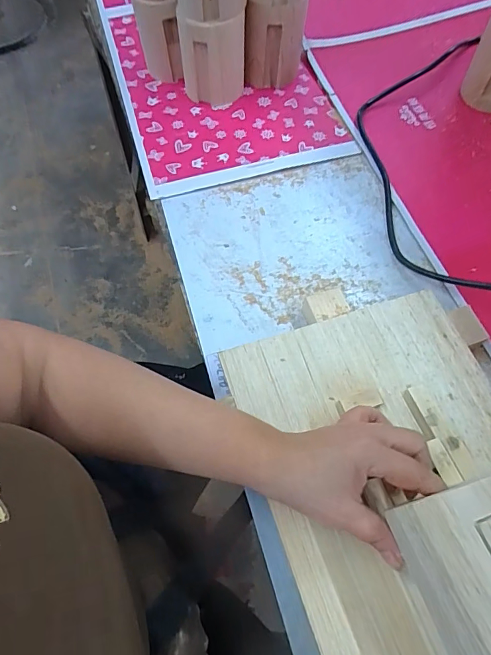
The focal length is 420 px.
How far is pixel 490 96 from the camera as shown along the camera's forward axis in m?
0.56

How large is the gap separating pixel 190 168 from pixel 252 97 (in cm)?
15.6

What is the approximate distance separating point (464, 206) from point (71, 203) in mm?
1289

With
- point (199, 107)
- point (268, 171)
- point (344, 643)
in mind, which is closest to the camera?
point (344, 643)

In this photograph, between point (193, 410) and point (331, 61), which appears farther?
point (331, 61)

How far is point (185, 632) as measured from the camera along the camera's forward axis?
313 mm

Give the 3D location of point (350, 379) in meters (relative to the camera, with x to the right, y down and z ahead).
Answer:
(0.089, 0.045, 0.366)

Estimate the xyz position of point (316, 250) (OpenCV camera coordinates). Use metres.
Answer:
(0.075, -0.083, 0.467)

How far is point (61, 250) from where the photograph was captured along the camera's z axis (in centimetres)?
131.2

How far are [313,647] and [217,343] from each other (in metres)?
0.25

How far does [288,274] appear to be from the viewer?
453mm

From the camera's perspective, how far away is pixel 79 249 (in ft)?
4.29

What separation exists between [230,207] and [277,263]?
0.10 metres

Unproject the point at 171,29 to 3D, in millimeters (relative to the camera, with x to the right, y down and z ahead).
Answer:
(-99, -386, 549)

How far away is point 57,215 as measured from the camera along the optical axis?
54.90 inches

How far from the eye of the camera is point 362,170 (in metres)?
0.53

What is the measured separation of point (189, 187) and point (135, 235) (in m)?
0.88

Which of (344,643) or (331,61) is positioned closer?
(344,643)

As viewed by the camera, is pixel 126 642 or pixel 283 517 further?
pixel 283 517

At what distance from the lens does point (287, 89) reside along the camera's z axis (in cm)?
58.9

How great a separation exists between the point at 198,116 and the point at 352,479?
495 mm

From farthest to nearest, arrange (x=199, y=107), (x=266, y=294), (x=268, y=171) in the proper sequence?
(x=199, y=107)
(x=268, y=171)
(x=266, y=294)

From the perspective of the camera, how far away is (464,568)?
0.767 ft
